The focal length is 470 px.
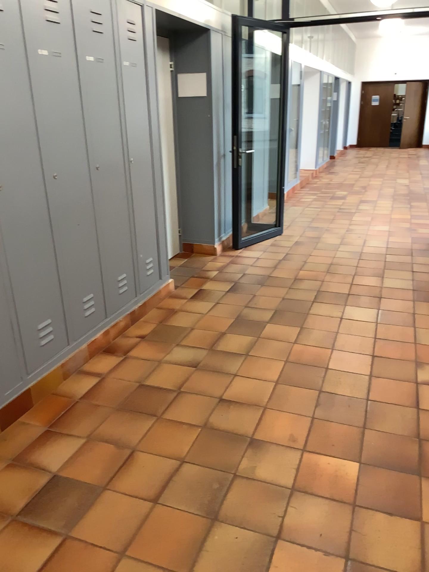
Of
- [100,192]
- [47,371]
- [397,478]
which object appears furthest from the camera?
[100,192]

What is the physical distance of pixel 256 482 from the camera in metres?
2.00

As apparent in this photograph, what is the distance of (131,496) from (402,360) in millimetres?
1824

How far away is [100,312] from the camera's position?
3.18 metres

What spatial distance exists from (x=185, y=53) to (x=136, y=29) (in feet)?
4.69

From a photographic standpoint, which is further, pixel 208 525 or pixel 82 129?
pixel 82 129

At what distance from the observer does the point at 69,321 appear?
2850 millimetres

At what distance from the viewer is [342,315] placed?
3.57m

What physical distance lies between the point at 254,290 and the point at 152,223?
41.8 inches

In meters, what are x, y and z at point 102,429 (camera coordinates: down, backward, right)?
(0.74, -2.35, -0.55)

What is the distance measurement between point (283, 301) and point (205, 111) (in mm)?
2138

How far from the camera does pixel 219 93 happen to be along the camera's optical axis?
476 centimetres

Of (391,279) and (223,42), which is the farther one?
(223,42)

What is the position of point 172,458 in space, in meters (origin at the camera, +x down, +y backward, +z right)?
(0.81, -2.15, -0.19)

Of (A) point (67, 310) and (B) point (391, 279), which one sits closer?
(A) point (67, 310)

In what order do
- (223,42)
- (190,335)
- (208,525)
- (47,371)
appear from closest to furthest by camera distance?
(208,525)
(47,371)
(190,335)
(223,42)

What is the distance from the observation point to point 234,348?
311 cm

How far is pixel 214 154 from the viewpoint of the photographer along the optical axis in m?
4.88

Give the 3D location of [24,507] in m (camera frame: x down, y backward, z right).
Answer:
(0.91, -1.90, -0.76)

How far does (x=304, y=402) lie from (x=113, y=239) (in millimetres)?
1641

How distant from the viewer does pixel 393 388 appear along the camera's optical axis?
8.57 ft

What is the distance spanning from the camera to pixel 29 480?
2.04m

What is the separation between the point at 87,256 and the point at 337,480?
190cm
